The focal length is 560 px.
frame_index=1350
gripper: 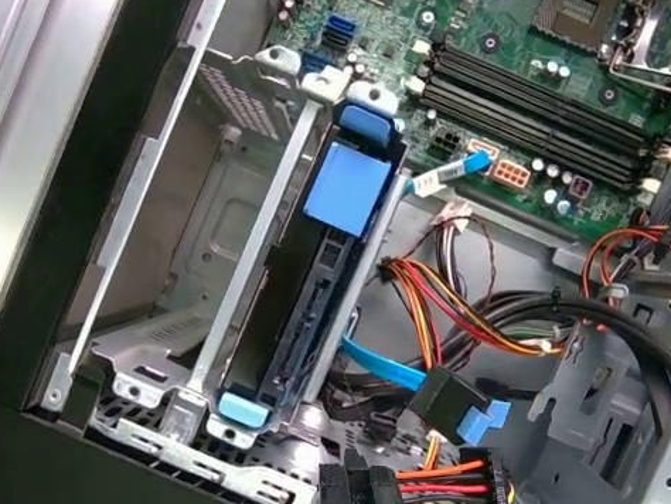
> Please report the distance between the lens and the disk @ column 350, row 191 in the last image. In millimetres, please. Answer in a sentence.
The photo places the disk @ column 350, row 191 in the last image at a depth of 190 mm.
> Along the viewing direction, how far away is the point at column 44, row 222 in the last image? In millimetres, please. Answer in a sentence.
Seen from the camera, the point at column 44, row 222 in the last image lies at a depth of 173 mm.
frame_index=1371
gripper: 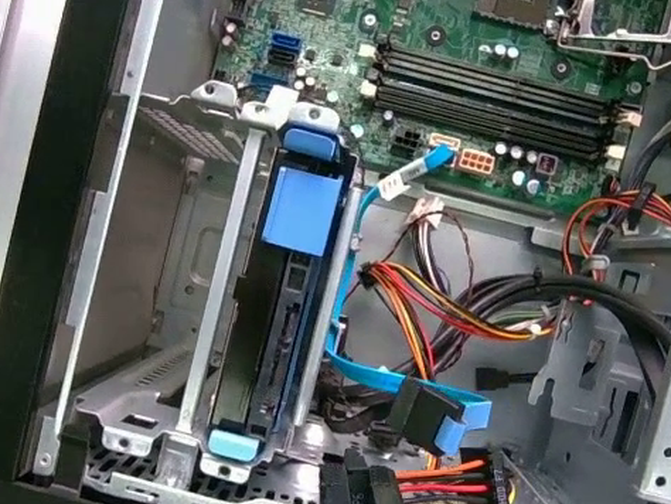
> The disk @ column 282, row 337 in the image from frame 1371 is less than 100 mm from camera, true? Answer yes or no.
no
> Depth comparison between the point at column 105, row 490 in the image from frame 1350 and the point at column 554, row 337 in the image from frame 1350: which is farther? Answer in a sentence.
Ranking the point at column 105, row 490 in the image from frame 1350 and the point at column 554, row 337 in the image from frame 1350 by depth, the farther comes out as the point at column 554, row 337 in the image from frame 1350.
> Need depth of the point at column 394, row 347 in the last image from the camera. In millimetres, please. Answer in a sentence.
The point at column 394, row 347 in the last image has a depth from the camera of 343 mm.
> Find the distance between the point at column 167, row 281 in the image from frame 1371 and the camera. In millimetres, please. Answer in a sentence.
The camera sees the point at column 167, row 281 in the image from frame 1371 at a depth of 343 mm.
